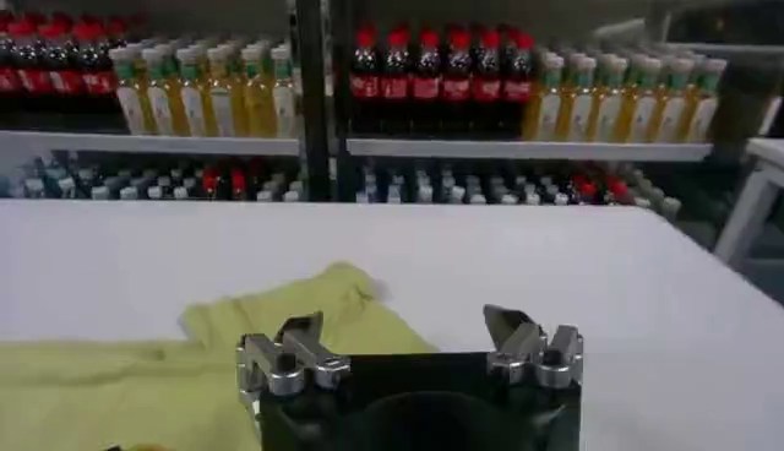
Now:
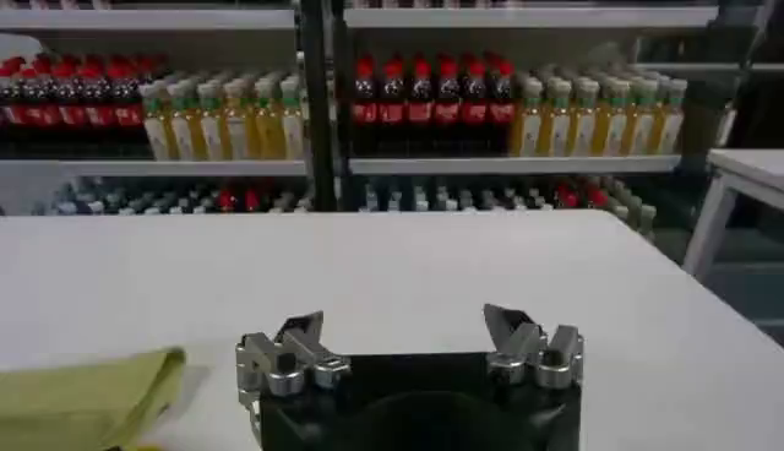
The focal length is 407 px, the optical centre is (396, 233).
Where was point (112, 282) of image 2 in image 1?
[38, 288]
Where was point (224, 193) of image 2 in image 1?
[209, 172]
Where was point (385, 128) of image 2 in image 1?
[387, 104]
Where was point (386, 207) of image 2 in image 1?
[386, 193]
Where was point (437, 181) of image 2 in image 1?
[442, 165]
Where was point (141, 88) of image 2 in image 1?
[112, 52]
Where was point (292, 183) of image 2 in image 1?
[283, 162]
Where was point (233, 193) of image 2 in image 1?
[219, 172]
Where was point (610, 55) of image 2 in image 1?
[636, 32]
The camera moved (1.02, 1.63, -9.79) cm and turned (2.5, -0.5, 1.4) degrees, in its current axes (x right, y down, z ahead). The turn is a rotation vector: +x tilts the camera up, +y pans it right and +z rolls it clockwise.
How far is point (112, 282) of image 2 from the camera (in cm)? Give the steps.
In image 1: (38, 288)
Lens distortion: small
Corrected for the turn = (38, 288) rotated by (-2.5, 0.5, -1.4) degrees = (43, 314)
Parallax in x = 43 - 112 = -69 px
Pixels from centre = 43 - 396 = -353 px
Depth = (focal length * move right - pixels from centre * move ahead) / parallax = (407 * 1.02 - (-353) * (-9.79)) / (-69) = (415.14 - 3455.87) / (-69) = -3040.73 / (-69) = 44.1 cm
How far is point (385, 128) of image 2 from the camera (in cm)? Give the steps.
In image 1: (387, 104)
Lens distortion: small
Corrected for the turn = (387, 104) rotated by (-2.5, 0.5, -1.4) degrees = (388, 124)
Parallax in y = 124 - 128 = -4 px, too small to triangulate
Depth ≈ 108.3 cm
